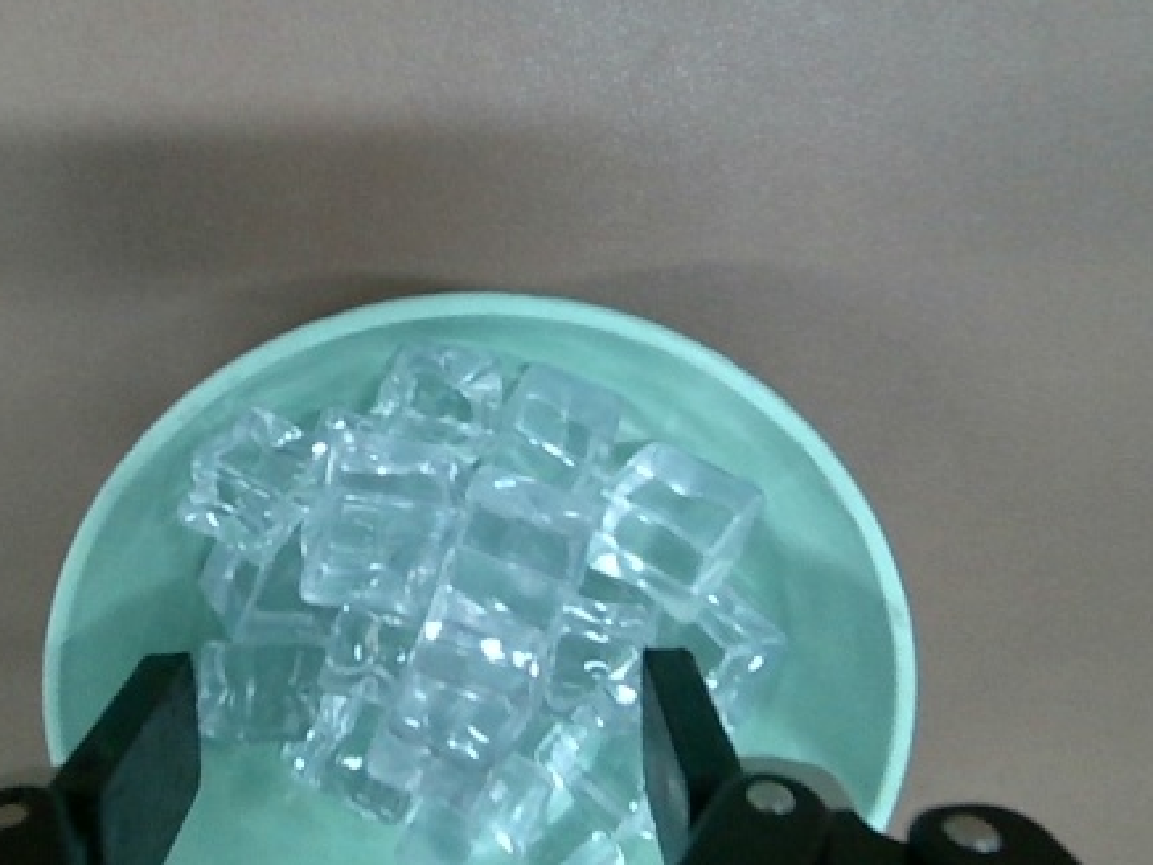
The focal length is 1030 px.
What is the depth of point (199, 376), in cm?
20.2
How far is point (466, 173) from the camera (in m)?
0.194
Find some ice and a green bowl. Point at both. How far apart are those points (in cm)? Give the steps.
Ice: at (680, 519), depth ≈ 18.8 cm
Green bowl: at (276, 863), depth ≈ 19.2 cm
Difference across the image ≈ 10.0 cm
Depth difference = 19.2 − 18.8 = 0.4 cm
Straight-line distance = √(difference across the image² + depth difference²) = √(10.0² + 0.4²) = 10.0 cm
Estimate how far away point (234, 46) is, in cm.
18.9
